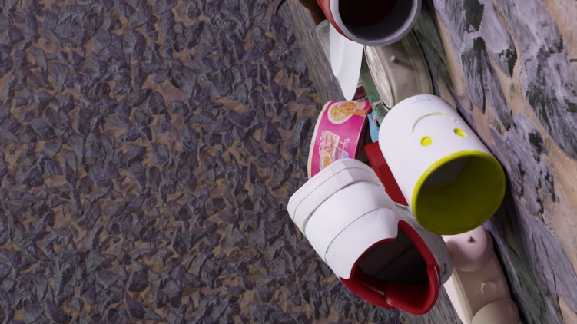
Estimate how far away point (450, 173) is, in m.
0.57
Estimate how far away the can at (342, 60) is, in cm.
115.3
